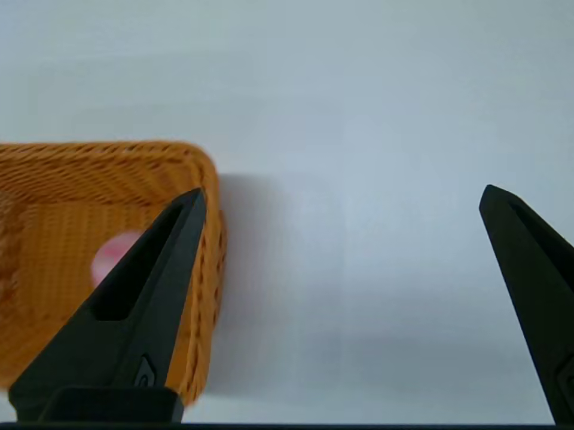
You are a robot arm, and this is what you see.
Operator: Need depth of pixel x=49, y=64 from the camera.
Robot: 44.7 cm
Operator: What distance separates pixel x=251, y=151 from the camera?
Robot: 37.1 cm
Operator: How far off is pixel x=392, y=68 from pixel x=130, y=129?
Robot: 26.9 cm
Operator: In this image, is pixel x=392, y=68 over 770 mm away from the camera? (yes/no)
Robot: no
